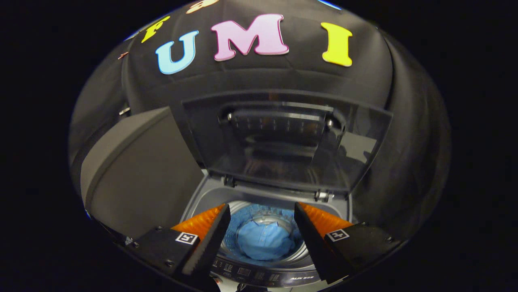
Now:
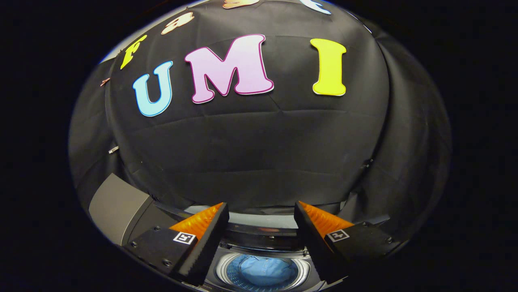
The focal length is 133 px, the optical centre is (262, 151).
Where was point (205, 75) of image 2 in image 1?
[229, 39]
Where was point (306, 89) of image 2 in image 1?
[317, 55]
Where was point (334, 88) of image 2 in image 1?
[341, 59]
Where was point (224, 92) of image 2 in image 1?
[244, 52]
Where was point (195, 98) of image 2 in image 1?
[217, 56]
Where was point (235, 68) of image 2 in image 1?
[256, 35]
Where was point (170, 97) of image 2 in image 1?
[193, 56]
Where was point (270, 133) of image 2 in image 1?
[283, 88]
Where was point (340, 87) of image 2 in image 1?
[347, 59]
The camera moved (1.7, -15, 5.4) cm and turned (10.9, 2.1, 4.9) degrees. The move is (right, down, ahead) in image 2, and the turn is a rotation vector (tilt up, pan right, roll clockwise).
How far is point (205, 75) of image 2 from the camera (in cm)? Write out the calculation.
In image 1: (229, 39)
Lens distortion: too large to triangulate
Depth ≈ 43.4 cm
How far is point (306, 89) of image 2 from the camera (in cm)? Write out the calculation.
In image 1: (317, 55)
Lens distortion: too large to triangulate
Depth ≈ 45.7 cm
